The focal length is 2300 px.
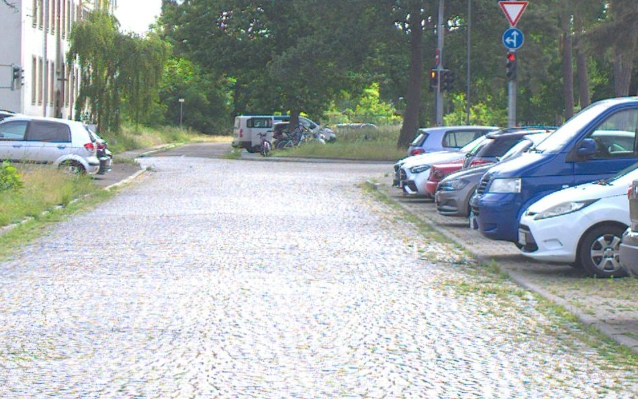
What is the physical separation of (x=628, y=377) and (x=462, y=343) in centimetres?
171

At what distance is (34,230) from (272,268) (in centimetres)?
827

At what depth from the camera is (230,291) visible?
20740mm

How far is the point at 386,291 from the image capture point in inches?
865

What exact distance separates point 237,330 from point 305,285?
527 cm

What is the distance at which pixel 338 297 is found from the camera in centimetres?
2048

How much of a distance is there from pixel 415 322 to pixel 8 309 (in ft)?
11.3

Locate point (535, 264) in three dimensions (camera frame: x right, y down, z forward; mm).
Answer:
(2565, 769, 27393)

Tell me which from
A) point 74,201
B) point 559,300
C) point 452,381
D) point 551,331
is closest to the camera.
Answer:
point 452,381

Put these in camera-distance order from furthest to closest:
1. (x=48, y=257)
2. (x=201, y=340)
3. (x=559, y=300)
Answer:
(x=48, y=257) > (x=559, y=300) > (x=201, y=340)

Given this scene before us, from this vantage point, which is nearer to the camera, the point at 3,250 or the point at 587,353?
the point at 587,353

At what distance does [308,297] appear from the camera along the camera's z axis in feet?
66.8

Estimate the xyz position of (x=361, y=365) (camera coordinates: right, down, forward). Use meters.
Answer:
(0.28, 1.07, 14.97)

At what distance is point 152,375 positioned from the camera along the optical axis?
46.4 feet

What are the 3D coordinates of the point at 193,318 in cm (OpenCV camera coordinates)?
(-98, 92, 1795)

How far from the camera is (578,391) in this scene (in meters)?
14.0

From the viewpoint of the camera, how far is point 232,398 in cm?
1295

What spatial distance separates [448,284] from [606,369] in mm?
7619

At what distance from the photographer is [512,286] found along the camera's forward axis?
23867mm

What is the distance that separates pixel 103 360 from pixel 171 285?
6.63m

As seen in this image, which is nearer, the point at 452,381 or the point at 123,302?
the point at 452,381

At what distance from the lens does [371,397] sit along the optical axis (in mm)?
13081

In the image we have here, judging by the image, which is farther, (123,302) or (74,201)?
(74,201)
